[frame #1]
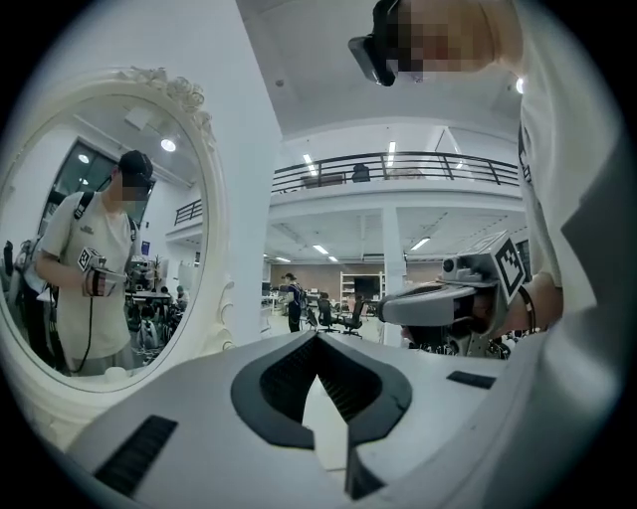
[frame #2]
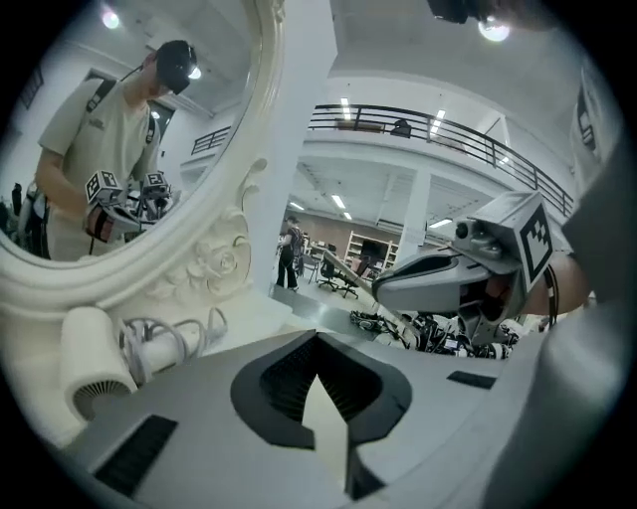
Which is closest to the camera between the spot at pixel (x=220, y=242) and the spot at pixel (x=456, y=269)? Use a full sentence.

For the spot at pixel (x=220, y=242) versus the spot at pixel (x=456, y=269), closer to the camera is the spot at pixel (x=456, y=269).

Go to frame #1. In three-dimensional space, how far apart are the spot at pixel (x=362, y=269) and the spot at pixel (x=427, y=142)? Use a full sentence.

In the real scene, the spot at pixel (x=362, y=269) and the spot at pixel (x=427, y=142) are separated by 4.772m, point to point.

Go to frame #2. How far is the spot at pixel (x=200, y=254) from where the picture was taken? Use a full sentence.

Looking through the camera, the spot at pixel (x=200, y=254) is about 0.225m away.

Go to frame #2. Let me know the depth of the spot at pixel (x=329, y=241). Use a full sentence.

Judging by eye, the spot at pixel (x=329, y=241) is 4.694m from the camera.

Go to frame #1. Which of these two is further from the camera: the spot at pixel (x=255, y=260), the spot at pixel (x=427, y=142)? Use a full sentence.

For the spot at pixel (x=255, y=260) versus the spot at pixel (x=427, y=142), the deeper object is the spot at pixel (x=427, y=142).

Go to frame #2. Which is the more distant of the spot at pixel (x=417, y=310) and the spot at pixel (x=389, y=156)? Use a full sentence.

Looking at the spot at pixel (x=417, y=310) and the spot at pixel (x=389, y=156), the one further back is the spot at pixel (x=389, y=156).

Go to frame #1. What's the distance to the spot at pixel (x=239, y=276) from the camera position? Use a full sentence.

The image puts the spot at pixel (x=239, y=276) at a depth of 0.442m.

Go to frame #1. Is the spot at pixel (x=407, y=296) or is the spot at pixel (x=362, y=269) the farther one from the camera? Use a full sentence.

In terms of distance to the camera, between the spot at pixel (x=407, y=296) and the spot at pixel (x=362, y=269) the larger belongs to the spot at pixel (x=362, y=269).

